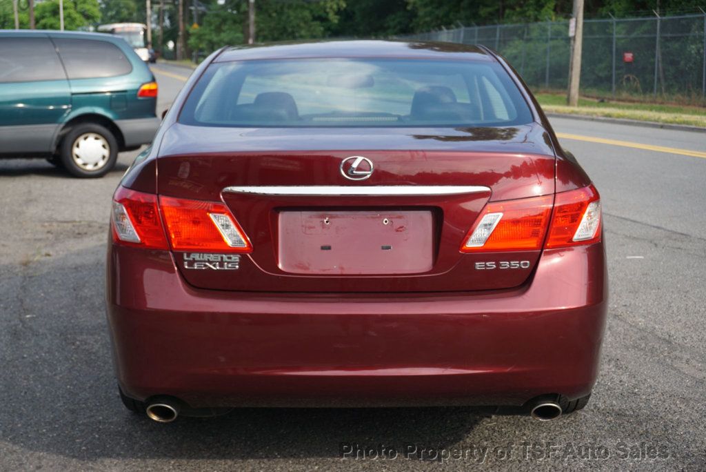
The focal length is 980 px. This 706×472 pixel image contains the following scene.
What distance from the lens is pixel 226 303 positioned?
3203 millimetres

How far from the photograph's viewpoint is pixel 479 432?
3.88 metres

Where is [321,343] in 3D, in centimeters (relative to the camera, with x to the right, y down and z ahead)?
(-10, 35, 318)

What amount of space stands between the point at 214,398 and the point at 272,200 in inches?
27.7

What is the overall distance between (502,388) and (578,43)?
26133 mm

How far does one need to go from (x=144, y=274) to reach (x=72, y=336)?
2.16 m

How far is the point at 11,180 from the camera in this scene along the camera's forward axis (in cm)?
1212

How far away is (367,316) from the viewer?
3.16 m

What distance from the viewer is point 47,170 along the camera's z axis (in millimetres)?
13180

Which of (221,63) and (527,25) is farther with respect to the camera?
(527,25)

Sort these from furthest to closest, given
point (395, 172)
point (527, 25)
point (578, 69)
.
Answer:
point (527, 25) → point (578, 69) → point (395, 172)

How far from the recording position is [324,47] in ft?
14.6

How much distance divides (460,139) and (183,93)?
129 cm

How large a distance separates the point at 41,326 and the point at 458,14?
5475 cm

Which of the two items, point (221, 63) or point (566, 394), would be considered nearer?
point (566, 394)

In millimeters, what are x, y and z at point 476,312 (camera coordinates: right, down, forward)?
(399, 249, 3184)

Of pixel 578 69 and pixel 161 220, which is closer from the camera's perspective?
pixel 161 220

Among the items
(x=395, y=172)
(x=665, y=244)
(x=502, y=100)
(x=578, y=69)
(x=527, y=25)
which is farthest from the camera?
(x=527, y=25)

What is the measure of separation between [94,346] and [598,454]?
2648 mm

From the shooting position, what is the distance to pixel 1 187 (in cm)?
1152

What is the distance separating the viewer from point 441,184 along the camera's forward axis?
3197 mm

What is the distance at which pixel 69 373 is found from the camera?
461cm

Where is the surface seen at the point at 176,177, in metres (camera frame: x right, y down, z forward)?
(-0.59, -0.20, 3.27)
